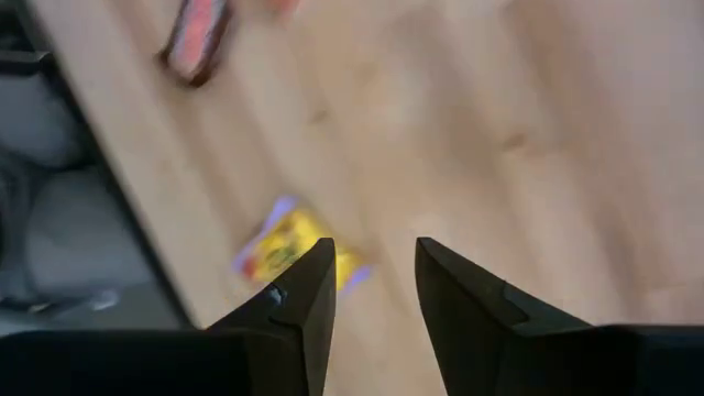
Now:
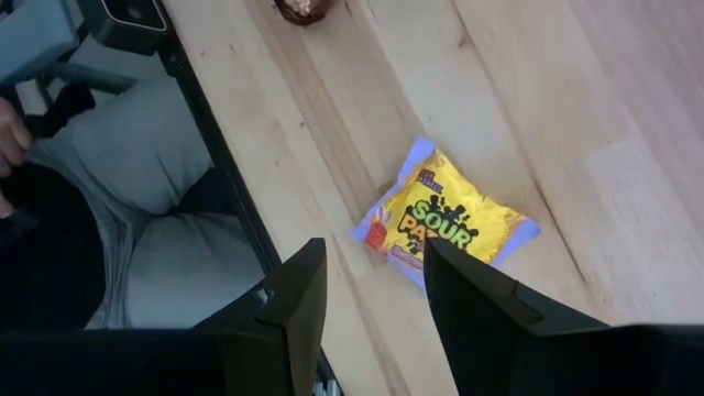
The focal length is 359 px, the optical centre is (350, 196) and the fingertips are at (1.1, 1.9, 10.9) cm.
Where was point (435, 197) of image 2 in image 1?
[295, 243]
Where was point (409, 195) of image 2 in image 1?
[275, 240]
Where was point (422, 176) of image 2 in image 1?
[285, 227]
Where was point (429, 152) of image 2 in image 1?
[292, 207]
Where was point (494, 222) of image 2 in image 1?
[341, 263]
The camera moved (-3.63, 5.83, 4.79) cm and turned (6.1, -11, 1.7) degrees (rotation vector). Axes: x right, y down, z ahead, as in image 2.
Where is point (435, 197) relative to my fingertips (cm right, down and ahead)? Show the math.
Match in image 1: (295, 243)
Lens distortion: small
Corrected for the turn = (295, 243) rotated by (-6.1, 11, -1.7) degrees = (366, 283)
Disparity in y = 283 - 197 = 86 px
Pixels from centre = 283 - 196 = 87 px
Depth = (focal length * move down - pixels from centre * move ahead) / disparity = (359 * 5.83 - 87 * 4.79) / 86 = (2092.97 - 416.73) / 86 = 1676.24 / 86 = 19.5 cm
Right of the camera = (x - centre x) * depth / focal length = (435 - 350) * 19.5 / 359 = 4.6 cm
Down from the camera = (y - centre y) * depth / focal length = (197 - 196) * 19.5 / 359 = 0.1 cm
Offset = (right, down, depth) - fingertips = (4.6, 0.1, 19.5) - (1.1, 1.9, 10.9) = (3.5, -1.8, 8.6) cm
Between the fingers? no
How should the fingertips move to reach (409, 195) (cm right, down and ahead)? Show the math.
Match in image 1: (275, 240)
Lens distortion: small
Corrected for the turn = (275, 240) rotated by (-6.1, 11, -1.7) degrees = (346, 279)
Disparity in y = 279 - 195 = 84 px
Pixels from centre = 279 - 196 = 83 px
Depth = (focal length * move down - pixels from centre * move ahead) / disparity = (359 * 5.83 - 83 * 4.79) / 84 = (2092.97 - 397.57) / 84 = 1695.4 / 84 = 20.2 cm
Right of the camera = (x - centre x) * depth / focal length = (409 - 350) * 20.2 / 359 = 3.3 cm
Down from the camera = (y - centre y) * depth / focal length = (195 - 196) * 20.2 / 359 = -0.1 cm
Offset = (right, down, depth) - fingertips = (3.3, -0.1, 20.2) - (1.1, 1.9, 10.9) = (2.2, -2.0, 9.3) cm
Between the fingers? no
